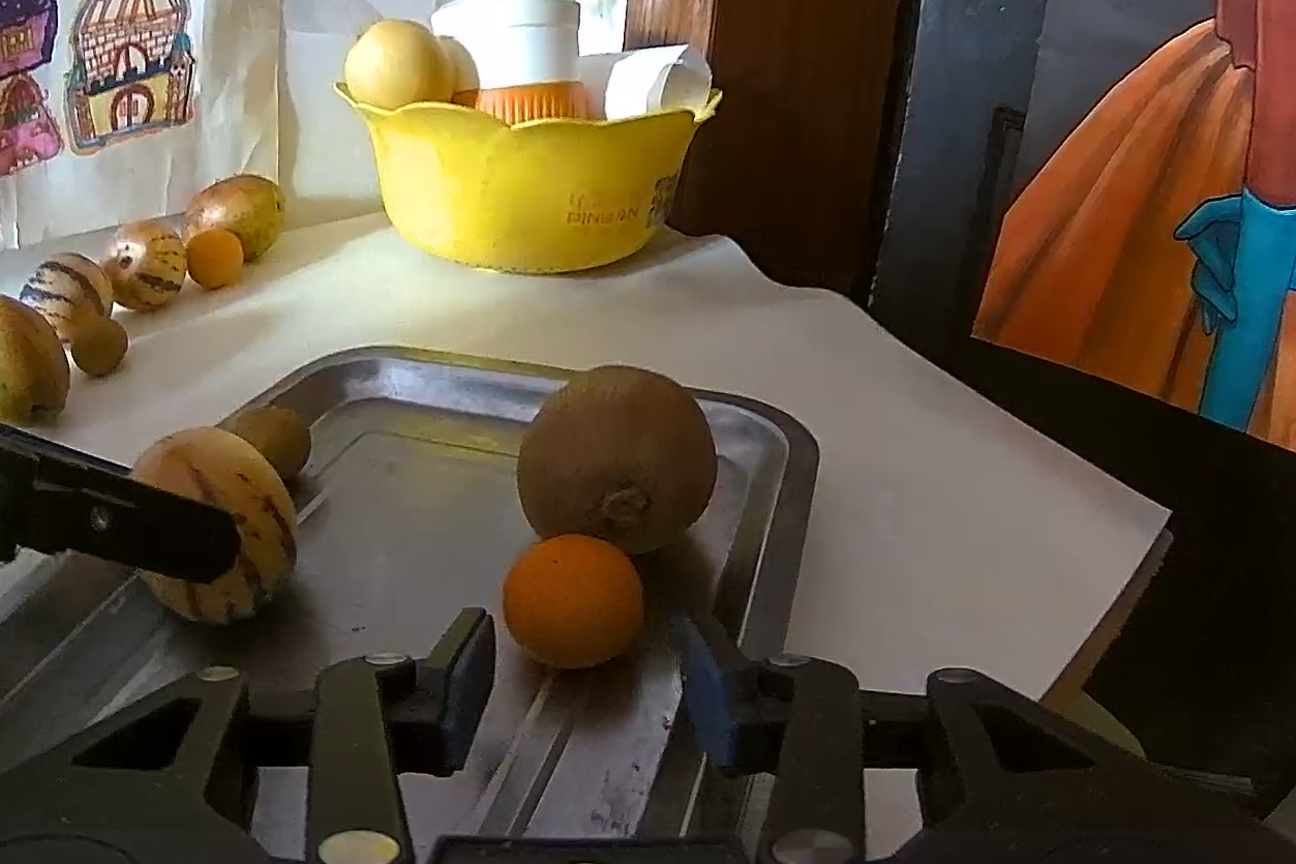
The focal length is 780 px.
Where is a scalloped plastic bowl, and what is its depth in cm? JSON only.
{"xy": [528, 184], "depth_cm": 35.8}
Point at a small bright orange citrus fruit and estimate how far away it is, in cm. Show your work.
Location: (571, 601)
Endpoints: (503, 611), (644, 593)
Size in the image = √((644 - 503)² + (611 - 593)²) = 142 px
Physical size ≈ 3.3 cm
Distance = focal length · physical size / size in the image = 780 · 3.3 / 142 = 18.1 cm
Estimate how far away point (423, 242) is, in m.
0.410
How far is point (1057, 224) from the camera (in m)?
0.544
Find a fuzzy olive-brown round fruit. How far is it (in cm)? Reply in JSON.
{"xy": [618, 458], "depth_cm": 19.3}
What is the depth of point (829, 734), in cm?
7.6
